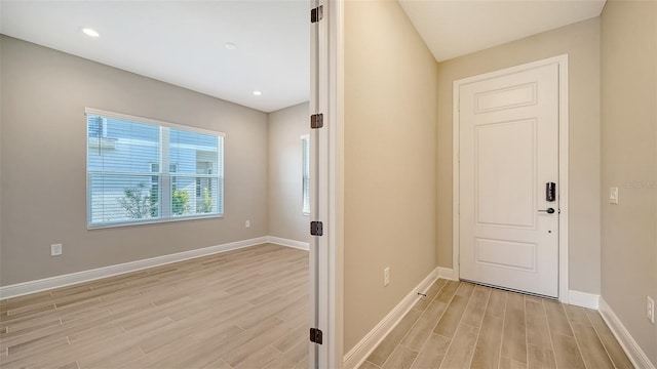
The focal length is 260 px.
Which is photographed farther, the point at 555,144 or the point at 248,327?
the point at 555,144

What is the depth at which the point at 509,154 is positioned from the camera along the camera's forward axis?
2.78 meters

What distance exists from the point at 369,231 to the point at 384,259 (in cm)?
36

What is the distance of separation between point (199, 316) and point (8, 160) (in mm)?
2616

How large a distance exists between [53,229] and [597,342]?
5.25m

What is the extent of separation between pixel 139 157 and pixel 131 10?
2016mm

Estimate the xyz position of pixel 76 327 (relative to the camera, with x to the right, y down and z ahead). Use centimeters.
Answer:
(-210, 119, 214)

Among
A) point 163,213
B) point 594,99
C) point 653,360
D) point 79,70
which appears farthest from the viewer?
point 163,213

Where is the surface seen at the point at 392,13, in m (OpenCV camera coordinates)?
(0.54, -1.44, 2.17)

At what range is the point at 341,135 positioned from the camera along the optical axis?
1497mm

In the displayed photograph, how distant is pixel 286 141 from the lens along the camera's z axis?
5.11 meters

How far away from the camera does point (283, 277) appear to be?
3.33m

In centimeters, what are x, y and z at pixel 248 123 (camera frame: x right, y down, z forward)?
(-157, -121, 507)

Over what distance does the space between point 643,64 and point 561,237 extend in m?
1.59

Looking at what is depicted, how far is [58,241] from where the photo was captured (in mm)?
2955

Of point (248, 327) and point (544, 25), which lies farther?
point (544, 25)

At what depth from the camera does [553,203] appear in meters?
2.58

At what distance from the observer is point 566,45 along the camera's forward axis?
2529 millimetres

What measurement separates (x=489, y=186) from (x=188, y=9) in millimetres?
3520

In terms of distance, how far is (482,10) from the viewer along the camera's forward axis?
92.0 inches

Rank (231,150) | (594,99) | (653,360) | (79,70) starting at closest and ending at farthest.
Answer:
(653,360) < (594,99) < (79,70) < (231,150)

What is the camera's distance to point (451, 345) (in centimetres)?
184

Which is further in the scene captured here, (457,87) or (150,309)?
(457,87)
